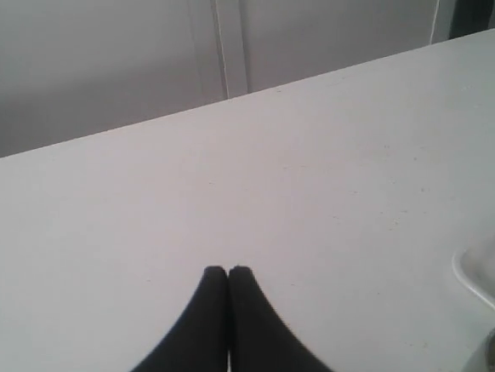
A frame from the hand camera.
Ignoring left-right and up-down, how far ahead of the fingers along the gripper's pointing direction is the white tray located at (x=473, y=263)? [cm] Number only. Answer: 21.1
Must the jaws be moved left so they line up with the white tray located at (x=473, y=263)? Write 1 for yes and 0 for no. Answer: 0
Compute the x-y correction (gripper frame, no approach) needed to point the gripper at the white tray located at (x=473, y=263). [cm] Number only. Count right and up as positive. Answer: 21.1, -11.5
